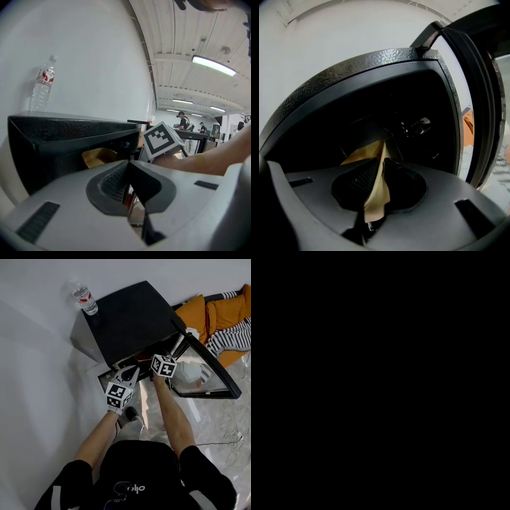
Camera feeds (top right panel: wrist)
Estimate the real-world distance between the spot at (x=414, y=69) and the open mini fridge @ (x=371, y=73). [centimeters] 4.5
depth of the open mini fridge @ (x=371, y=73)
[centimeters] 5.5
Tell me how far it is between the spot at (x=381, y=76) and the spot at (x=422, y=120). [centimeters] 10.0
